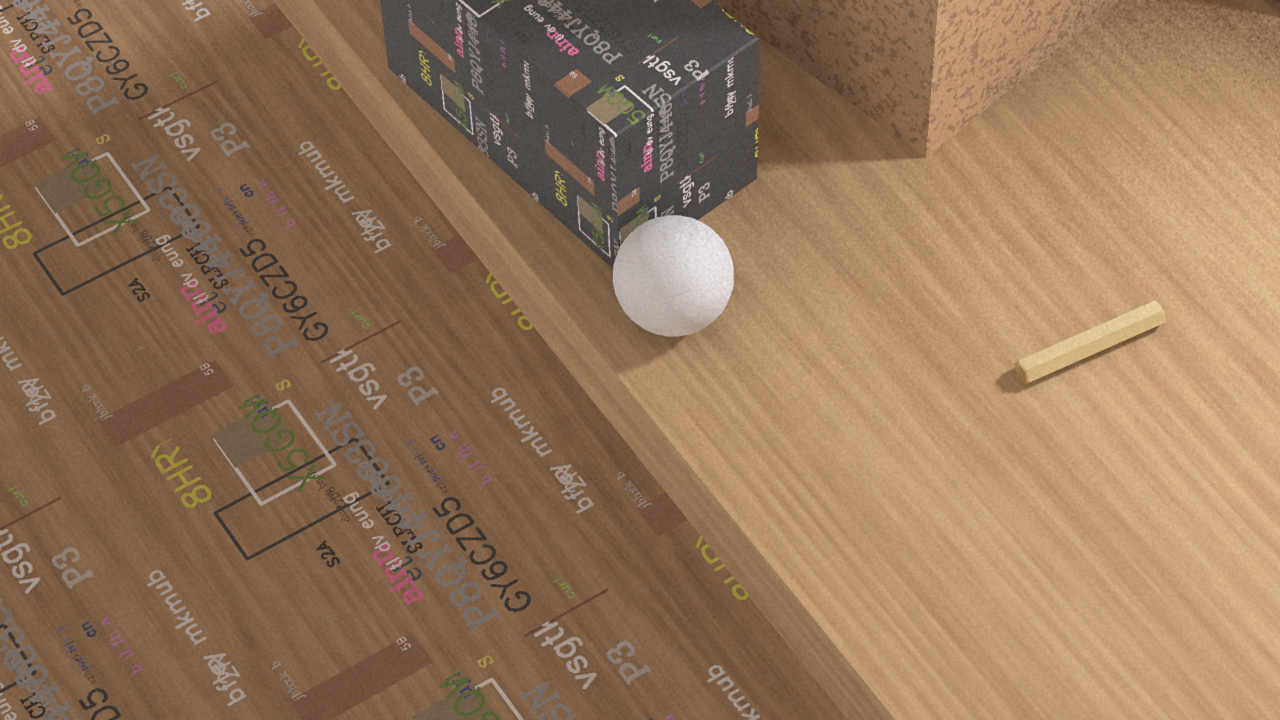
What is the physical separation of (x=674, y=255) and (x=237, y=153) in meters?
1.118

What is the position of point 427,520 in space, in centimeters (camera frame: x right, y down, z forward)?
(-12.7, 9.6, 198.3)

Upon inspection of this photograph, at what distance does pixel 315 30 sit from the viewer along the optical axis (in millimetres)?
1204

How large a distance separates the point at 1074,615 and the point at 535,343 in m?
1.046

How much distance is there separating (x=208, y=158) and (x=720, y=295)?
3.667 ft

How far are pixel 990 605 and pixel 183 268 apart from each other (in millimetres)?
1140

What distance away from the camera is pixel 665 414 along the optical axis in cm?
108.5

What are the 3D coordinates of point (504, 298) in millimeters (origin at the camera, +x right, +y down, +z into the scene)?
(-85, -38, 2080)

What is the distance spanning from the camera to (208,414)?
2032mm

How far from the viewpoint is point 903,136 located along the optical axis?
45.26 inches

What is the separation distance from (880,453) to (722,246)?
85mm

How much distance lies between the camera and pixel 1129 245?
112.3 cm

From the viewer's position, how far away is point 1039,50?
45.81 inches

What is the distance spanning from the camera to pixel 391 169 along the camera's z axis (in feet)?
7.034

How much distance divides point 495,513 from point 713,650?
161 millimetres

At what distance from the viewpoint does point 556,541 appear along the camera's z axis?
77.64 inches

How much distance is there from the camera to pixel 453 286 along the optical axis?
2.087 meters

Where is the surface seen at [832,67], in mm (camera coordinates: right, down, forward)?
(67, -102, 1157)
